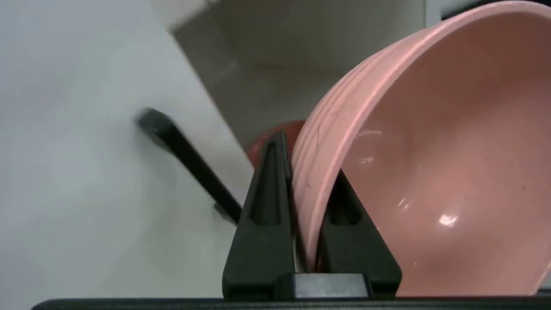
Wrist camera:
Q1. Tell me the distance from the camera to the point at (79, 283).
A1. 151mm

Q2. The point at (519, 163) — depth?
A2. 145mm

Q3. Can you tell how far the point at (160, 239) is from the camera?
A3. 181mm

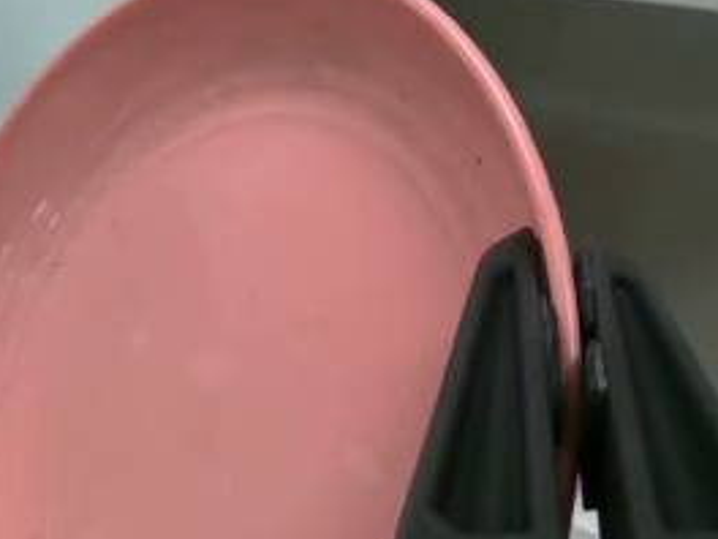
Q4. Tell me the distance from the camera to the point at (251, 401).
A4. 163mm

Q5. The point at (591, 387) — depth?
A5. 93mm

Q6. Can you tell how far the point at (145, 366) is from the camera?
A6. 181mm

